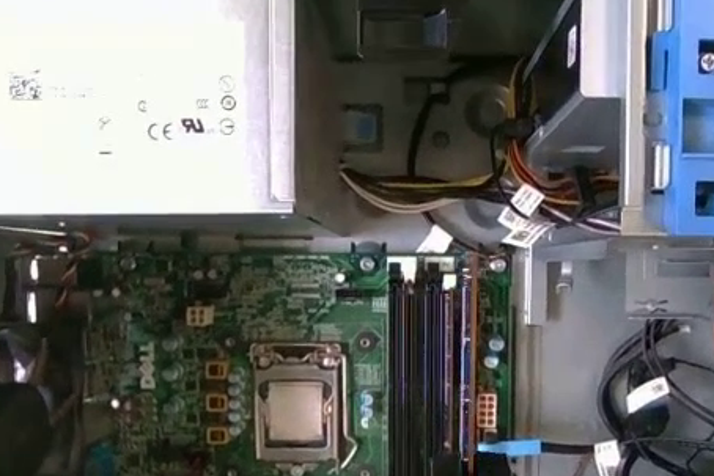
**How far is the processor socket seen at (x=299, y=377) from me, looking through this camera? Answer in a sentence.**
The processor socket seen at (x=299, y=377) appears at a camera distance of 34.3 cm.

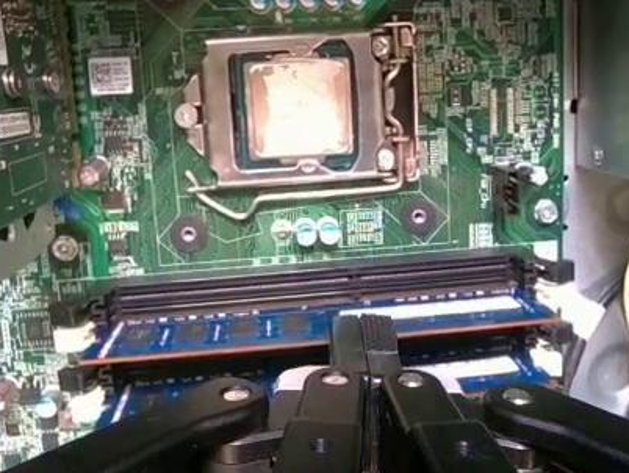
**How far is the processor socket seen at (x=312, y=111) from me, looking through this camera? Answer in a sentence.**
The processor socket seen at (x=312, y=111) appears at a camera distance of 19.2 cm.

